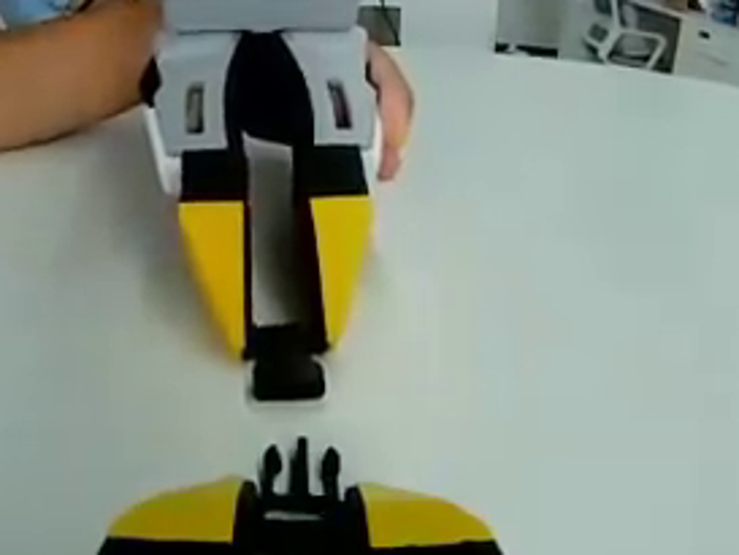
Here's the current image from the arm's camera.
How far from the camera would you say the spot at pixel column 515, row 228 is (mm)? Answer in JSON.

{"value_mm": 266}

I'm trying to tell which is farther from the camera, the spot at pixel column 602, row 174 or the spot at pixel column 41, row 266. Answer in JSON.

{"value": "spot at pixel column 602, row 174"}

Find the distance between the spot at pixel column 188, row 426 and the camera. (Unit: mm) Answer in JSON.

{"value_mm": 150}

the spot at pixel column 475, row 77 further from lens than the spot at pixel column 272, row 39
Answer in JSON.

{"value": true}

